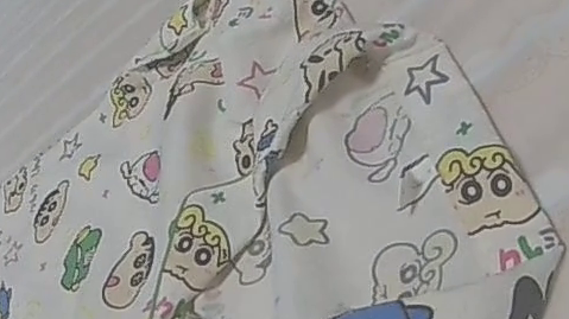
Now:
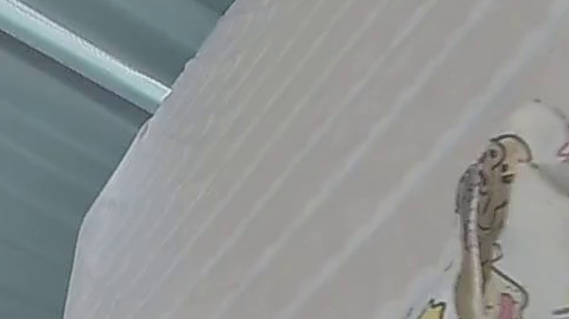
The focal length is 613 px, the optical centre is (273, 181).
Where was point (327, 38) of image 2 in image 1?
out of view
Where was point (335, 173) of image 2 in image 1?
out of view
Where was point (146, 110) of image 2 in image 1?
out of view
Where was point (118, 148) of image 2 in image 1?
out of view
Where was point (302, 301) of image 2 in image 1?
[121, 31]
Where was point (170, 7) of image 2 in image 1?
out of view
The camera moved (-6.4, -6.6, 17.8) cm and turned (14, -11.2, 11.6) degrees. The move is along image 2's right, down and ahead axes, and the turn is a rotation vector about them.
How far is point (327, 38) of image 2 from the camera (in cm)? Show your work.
Same point in image 1: out of view, so can't triangulate
Estimated depth ≈ 66.2 cm
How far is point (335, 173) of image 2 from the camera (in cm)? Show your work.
Same point in image 1: out of view, so can't triangulate
Estimated depth ≈ 49.5 cm
